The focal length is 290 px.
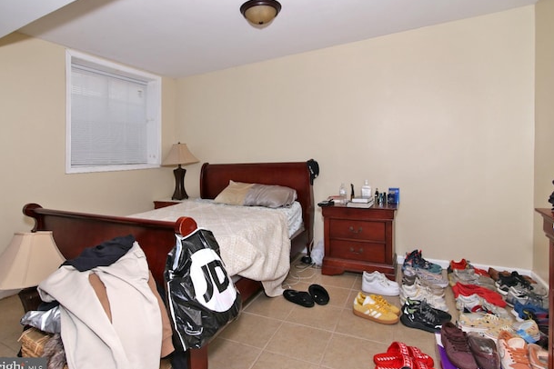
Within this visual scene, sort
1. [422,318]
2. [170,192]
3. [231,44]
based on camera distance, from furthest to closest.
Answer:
[170,192], [231,44], [422,318]

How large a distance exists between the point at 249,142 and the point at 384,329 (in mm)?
2573

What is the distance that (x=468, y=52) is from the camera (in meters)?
2.72

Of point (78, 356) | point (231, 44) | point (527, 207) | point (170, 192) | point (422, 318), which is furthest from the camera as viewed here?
point (170, 192)

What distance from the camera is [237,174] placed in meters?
3.73

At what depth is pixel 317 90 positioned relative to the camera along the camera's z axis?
332 cm

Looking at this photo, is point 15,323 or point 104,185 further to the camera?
point 104,185

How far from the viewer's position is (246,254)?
2.01 metres

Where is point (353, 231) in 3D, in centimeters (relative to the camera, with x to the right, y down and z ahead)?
(72, 44, 276)

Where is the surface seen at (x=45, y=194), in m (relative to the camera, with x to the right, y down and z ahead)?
(-2.26, 0.10, 2.83)

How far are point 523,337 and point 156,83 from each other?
4455 millimetres

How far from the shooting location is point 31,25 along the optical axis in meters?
2.52

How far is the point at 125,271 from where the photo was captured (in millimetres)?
1278

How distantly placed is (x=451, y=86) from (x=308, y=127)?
1446mm

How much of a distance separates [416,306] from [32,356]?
85.8 inches

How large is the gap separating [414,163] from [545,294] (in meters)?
1.42

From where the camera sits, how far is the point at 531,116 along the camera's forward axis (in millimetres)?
2556

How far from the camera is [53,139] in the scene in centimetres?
289

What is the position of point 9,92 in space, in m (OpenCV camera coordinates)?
(-2.36, -0.81, 2.56)

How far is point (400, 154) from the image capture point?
9.85ft

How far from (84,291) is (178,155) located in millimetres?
2858

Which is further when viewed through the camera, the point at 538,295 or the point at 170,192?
the point at 170,192
